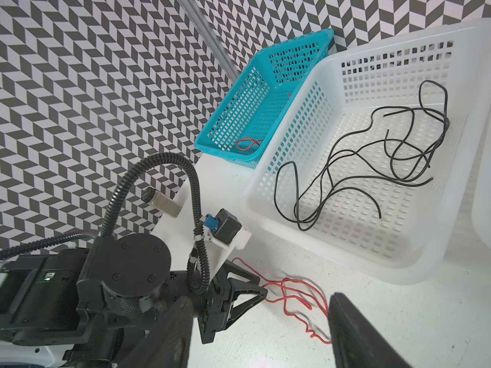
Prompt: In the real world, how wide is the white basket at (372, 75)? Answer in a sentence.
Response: For the white basket at (372, 75), the width is 27.3cm.

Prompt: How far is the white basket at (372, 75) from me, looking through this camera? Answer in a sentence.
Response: As far as I can tell, the white basket at (372, 75) is 38.1cm from the camera.

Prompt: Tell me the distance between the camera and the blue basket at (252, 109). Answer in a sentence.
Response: The blue basket at (252, 109) appears at a camera distance of 66.1cm.

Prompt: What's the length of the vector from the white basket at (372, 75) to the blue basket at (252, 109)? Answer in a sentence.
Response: The blue basket at (252, 109) lies at a distance from the white basket at (372, 75) of about 35.7cm.

